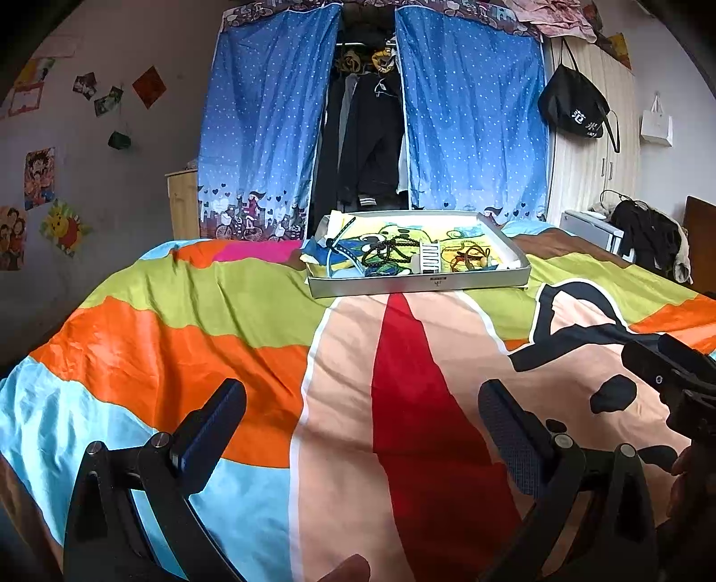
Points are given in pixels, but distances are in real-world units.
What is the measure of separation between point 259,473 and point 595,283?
62.4 centimetres

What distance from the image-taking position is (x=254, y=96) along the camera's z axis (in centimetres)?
89.9

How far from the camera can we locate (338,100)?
3.009ft

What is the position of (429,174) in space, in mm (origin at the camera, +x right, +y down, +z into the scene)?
(282, -511, 995)

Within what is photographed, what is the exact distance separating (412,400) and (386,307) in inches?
5.20

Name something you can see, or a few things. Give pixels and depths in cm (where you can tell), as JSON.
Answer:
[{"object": "shallow grey tray", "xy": [421, 287], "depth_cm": 38.2}, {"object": "black bag", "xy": [571, 105]}, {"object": "blue band", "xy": [344, 252]}, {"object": "bedspread", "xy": [250, 314], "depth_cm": 39.6}]

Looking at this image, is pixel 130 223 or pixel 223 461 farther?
pixel 130 223

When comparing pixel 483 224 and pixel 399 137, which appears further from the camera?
pixel 399 137

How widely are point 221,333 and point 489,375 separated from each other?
370mm

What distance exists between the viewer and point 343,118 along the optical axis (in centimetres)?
95.3

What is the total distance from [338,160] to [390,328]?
92.2cm

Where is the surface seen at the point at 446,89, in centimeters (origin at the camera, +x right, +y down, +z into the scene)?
(35.8, -87.3, 84.1)

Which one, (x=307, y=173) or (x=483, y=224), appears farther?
(x=307, y=173)

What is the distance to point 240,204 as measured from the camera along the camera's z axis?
44.55 inches

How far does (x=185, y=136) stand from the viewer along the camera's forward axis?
185.7cm

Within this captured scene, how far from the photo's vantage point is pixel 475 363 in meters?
0.332

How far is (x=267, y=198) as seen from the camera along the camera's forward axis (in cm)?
110.9

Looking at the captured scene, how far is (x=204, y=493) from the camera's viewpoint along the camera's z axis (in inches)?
6.15
